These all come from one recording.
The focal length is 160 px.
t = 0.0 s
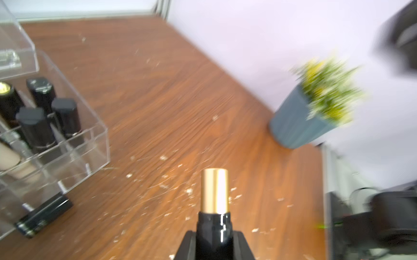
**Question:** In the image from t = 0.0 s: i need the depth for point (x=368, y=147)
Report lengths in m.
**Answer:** 0.480 meters.

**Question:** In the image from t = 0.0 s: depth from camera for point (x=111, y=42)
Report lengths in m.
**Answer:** 0.390 meters.

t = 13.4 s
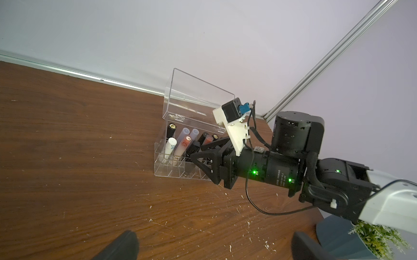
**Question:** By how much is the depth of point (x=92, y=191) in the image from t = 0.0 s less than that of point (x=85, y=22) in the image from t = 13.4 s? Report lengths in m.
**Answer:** 0.189 meters.

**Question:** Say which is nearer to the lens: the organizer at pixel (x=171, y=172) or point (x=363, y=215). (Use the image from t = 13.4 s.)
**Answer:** Point (x=363, y=215).

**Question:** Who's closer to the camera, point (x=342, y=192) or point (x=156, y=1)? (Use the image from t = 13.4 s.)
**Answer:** Point (x=342, y=192).

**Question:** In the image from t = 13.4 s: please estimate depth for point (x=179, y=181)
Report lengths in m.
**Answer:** 0.379 meters.

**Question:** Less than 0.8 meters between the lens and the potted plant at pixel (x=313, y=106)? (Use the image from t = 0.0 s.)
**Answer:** Yep.

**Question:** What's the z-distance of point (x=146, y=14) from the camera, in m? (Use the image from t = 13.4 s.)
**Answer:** 0.413 meters.

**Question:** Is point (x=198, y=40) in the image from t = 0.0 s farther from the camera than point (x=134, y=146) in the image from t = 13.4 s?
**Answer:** Yep.

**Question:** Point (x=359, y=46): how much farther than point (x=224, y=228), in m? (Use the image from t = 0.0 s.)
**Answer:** 0.315 meters.

